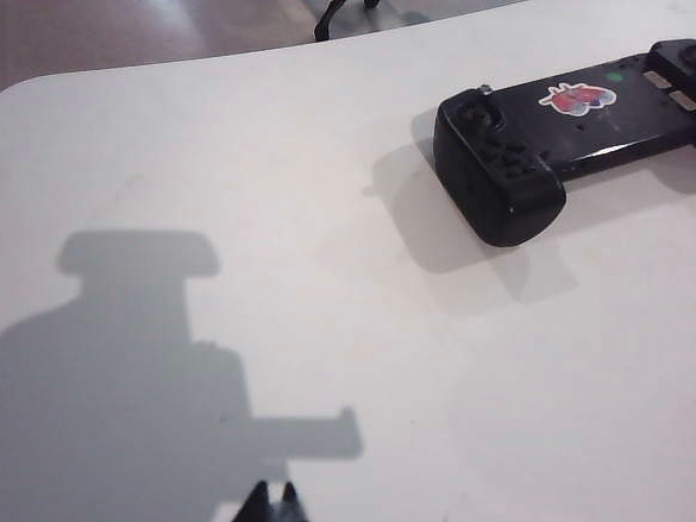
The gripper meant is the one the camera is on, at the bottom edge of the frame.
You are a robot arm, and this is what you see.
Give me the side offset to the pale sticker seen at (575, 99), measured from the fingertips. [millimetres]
Right: 171 mm

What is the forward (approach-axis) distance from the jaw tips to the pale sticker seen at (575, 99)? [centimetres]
Roughly 31.1 cm

